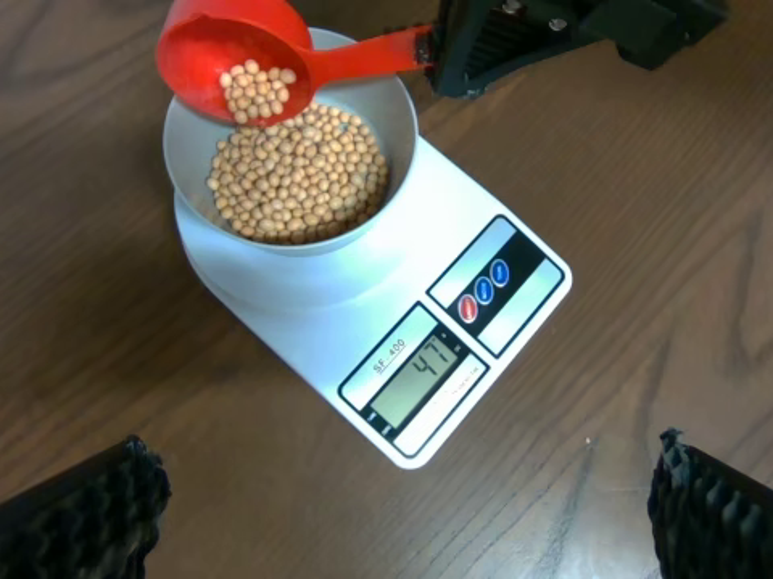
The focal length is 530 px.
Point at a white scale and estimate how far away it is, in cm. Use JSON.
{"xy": [400, 316], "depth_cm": 29.1}
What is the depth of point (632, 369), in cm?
31.4
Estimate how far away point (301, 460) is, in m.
0.29
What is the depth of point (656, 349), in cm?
31.9
